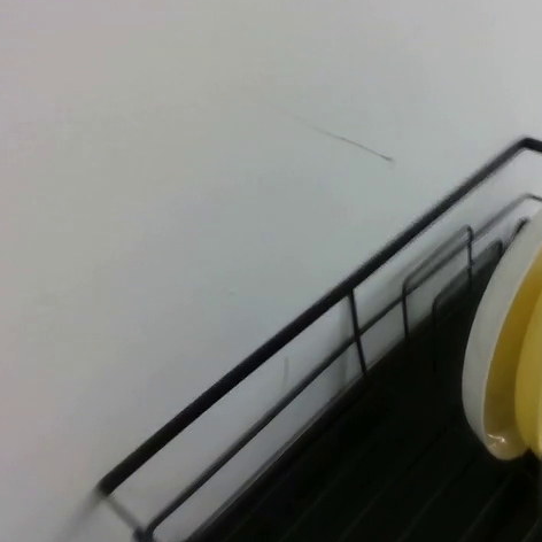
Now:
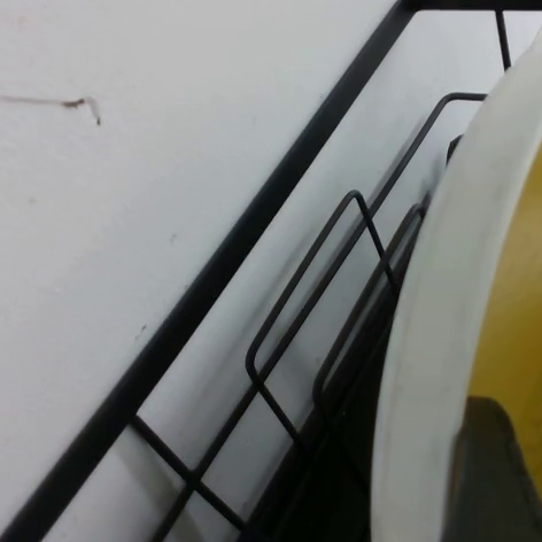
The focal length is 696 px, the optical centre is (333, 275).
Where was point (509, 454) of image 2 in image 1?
on the gripper
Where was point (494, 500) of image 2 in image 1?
on the gripper
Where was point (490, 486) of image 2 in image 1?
on the gripper
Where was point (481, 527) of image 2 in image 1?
on the gripper
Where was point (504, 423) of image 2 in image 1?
on the gripper
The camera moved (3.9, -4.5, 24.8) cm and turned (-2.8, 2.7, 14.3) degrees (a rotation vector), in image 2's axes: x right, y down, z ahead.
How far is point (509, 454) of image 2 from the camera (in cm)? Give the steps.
Same point in image 1: it moves with the camera, so can't triangulate
Depth ~ 9.3 cm
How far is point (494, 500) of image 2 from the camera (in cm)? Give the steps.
Same point in image 1: it moves with the camera, so can't triangulate
Depth ~ 8.3 cm
